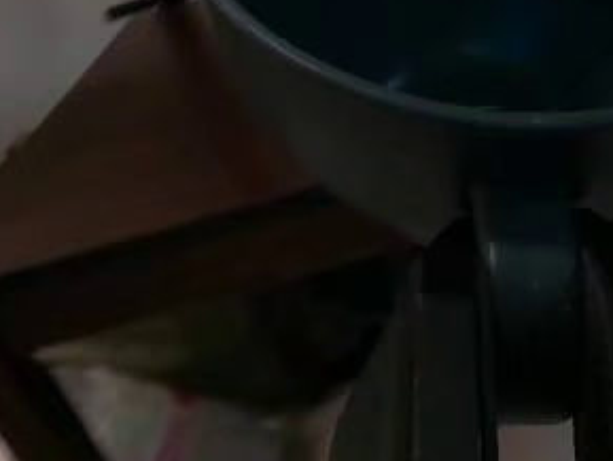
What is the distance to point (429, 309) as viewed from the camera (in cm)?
8.6

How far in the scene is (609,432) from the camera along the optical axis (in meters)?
0.078

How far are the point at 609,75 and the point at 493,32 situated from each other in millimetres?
25

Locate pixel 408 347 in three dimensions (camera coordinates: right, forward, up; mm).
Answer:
(10, 83, -11)

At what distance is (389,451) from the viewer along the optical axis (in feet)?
0.243

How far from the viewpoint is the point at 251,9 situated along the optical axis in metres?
0.134

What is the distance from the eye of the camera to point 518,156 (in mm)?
95

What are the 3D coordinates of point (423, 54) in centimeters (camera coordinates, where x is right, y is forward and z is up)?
(2.4, 17.1, 3.5)

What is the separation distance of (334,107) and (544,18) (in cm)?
8.3

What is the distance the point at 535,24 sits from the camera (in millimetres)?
165

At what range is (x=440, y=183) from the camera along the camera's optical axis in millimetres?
105

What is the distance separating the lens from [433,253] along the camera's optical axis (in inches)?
3.75

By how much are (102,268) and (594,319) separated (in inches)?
19.93

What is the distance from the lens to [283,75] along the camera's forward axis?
0.100m

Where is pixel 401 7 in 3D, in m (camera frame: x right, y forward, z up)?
(0.018, 0.163, 0.043)
